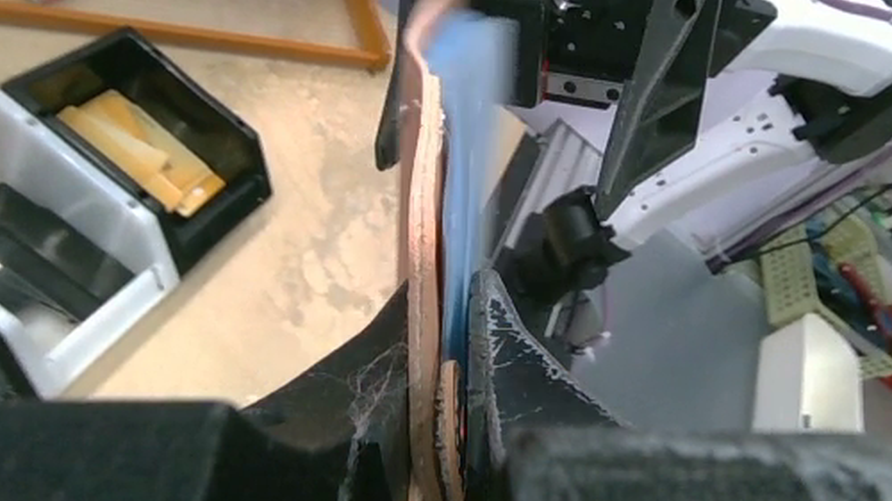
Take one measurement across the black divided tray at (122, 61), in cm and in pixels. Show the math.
True size ≈ 18.3 cm
Edge pixels: (72, 52), (238, 224)
Size in pixels = √((238 - 72)² + (224 - 52)²) = 239 px
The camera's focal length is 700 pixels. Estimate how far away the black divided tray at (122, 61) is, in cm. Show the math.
Distance from the camera = focal length × true size / size in pixels = 700 × 18.3 / 239 = 53.6 cm
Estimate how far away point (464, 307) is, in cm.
11.8
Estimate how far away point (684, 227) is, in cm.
101.5
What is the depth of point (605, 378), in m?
0.765
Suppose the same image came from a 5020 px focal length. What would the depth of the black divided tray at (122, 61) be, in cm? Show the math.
Distance from the camera = focal length × true size / size in pixels = 5020 × 18.3 / 239 = 384.4 cm
